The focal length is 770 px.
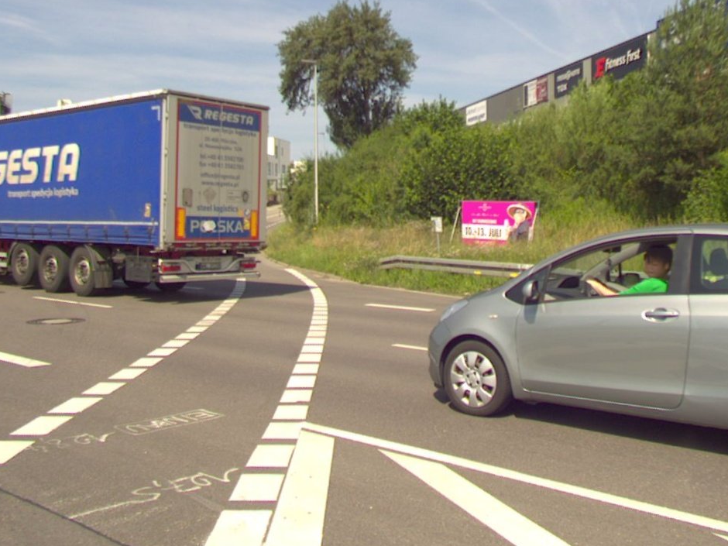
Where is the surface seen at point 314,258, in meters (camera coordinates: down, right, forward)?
(-0.48, -1.58, 24.62)

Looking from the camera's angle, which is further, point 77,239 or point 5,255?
point 5,255

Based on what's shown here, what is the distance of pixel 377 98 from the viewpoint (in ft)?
184

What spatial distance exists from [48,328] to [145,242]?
345 cm

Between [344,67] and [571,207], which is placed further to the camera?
[344,67]

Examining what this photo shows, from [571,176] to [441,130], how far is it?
25.9 feet

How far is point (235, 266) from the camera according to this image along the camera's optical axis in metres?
15.0

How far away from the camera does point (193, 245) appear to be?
13885mm

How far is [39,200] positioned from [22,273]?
7.87ft

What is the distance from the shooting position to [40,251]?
17389 millimetres

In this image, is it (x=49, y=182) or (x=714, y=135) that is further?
(x=714, y=135)

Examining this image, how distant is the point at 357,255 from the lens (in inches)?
908

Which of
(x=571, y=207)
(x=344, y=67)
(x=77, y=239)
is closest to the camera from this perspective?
(x=77, y=239)

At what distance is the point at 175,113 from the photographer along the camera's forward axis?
14.0m

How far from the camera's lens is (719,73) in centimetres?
2439

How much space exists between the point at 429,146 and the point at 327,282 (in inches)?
470

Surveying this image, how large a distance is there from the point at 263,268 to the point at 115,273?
9.64ft

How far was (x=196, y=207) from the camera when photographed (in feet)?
44.6

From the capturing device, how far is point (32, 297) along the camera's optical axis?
653 inches

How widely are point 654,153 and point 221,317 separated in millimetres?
17984

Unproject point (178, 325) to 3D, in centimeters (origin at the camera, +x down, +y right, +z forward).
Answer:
(77, -283, 1199)

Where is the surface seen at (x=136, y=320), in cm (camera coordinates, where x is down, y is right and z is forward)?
(72, -368, 1271)

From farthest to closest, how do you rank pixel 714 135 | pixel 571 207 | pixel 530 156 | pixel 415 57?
pixel 415 57
pixel 530 156
pixel 571 207
pixel 714 135
